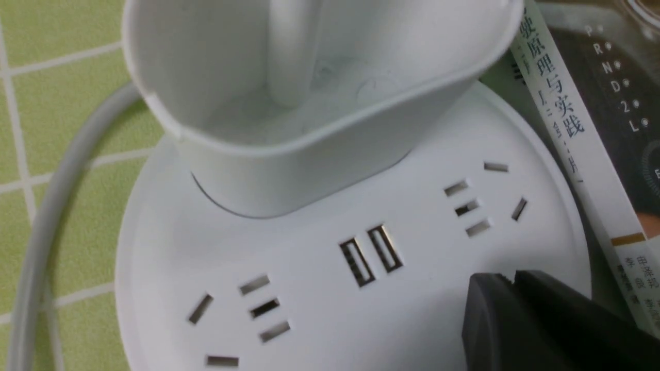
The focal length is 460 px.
Q: In this image, which is closer: the surface at column 448, row 130 or the surface at column 171, row 91? Answer in a sentence.
A: For the surface at column 448, row 130 versus the surface at column 171, row 91, closer to the camera is the surface at column 171, row 91.
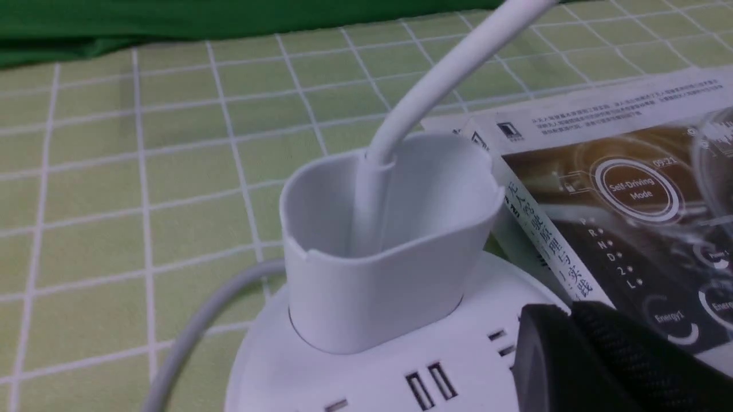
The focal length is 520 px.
Q: In this image, which is closer: the surface at column 688, row 273 or the surface at column 657, row 110? Answer in a sentence.
A: For the surface at column 688, row 273 versus the surface at column 657, row 110, closer to the camera is the surface at column 688, row 273.
